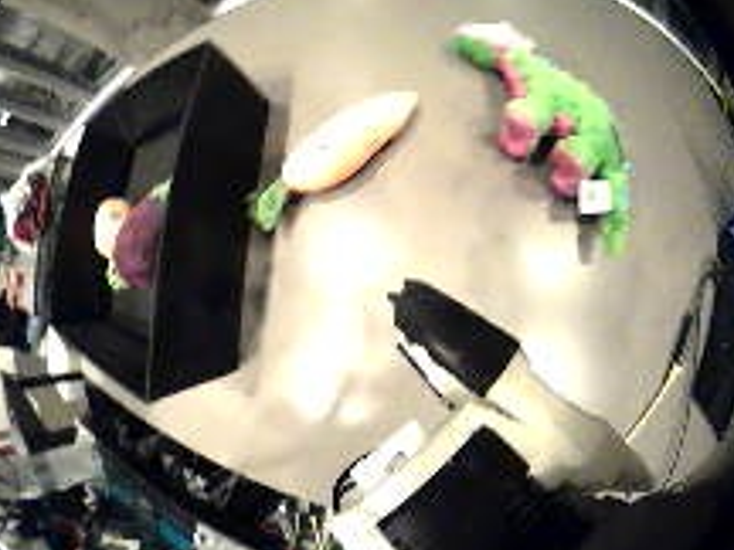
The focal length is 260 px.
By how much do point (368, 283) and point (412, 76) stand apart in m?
0.273

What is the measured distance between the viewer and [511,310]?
0.246 metres

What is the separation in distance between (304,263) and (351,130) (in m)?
0.154

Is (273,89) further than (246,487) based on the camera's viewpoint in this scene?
No

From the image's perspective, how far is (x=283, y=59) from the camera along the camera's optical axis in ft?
1.076

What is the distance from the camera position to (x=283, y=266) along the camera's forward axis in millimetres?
297

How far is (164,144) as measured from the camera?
0.358m

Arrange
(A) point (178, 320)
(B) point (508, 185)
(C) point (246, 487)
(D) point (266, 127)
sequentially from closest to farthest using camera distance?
(A) point (178, 320) < (B) point (508, 185) < (D) point (266, 127) < (C) point (246, 487)

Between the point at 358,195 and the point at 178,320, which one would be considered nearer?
the point at 178,320

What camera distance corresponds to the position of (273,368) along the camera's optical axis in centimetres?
28.7

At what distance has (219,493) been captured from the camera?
0.314 metres

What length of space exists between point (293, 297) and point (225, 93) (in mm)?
254

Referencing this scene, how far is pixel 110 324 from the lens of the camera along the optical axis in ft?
1.099

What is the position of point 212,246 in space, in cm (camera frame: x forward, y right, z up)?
(23.5, -16.0, 3.2)

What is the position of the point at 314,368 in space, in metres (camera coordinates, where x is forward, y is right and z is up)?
(0.278, -0.057, -0.107)

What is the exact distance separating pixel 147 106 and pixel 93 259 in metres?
0.317

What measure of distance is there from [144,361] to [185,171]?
0.826ft

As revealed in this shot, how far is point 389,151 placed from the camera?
0.931ft

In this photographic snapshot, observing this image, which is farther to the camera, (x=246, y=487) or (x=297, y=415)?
(x=246, y=487)

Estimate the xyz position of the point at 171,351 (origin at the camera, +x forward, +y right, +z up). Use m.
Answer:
(0.185, -0.177, -0.072)

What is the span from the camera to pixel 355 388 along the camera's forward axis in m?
0.267

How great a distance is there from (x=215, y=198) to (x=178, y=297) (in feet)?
0.367

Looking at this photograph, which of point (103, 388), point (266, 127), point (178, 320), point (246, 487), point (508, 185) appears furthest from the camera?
point (246, 487)
